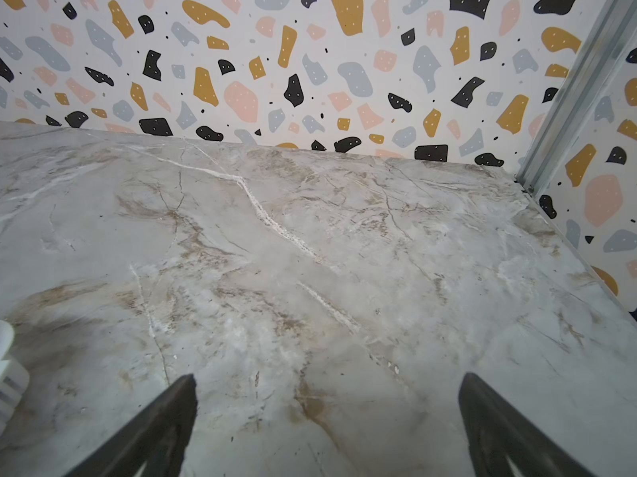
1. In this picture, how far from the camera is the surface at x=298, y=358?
19.8 cm
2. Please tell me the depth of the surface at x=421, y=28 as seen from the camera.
36.6 cm
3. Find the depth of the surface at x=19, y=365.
17.4 cm
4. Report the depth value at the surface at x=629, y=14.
31.2 cm
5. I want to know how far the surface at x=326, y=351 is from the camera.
20.1 cm
